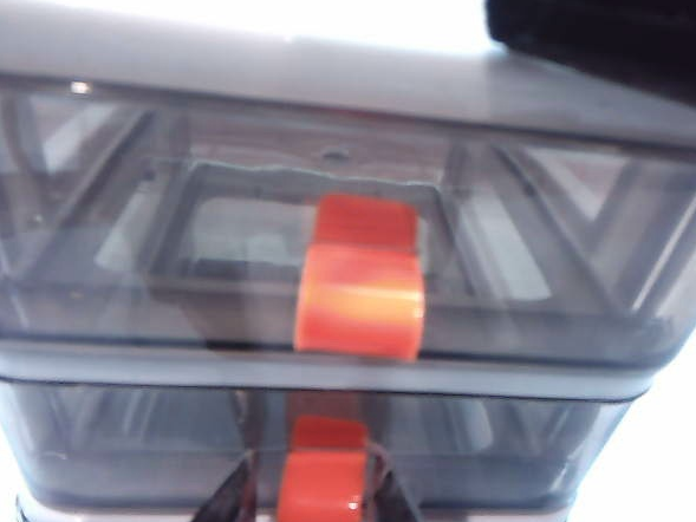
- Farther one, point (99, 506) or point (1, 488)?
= point (1, 488)
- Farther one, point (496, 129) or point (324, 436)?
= point (324, 436)
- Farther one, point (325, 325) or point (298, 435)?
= point (298, 435)
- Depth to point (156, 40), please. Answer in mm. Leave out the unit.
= 64
